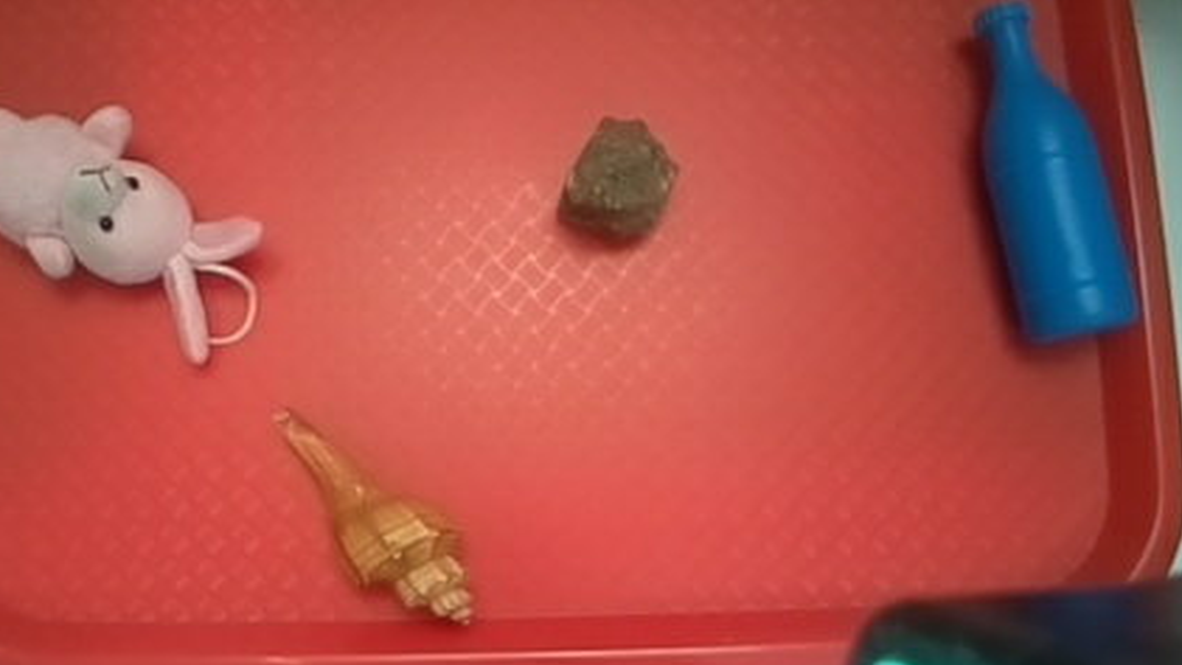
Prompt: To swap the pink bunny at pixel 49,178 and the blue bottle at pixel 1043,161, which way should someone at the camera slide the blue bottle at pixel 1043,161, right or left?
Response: Left.

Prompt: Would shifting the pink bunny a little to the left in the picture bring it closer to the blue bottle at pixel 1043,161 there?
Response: No.

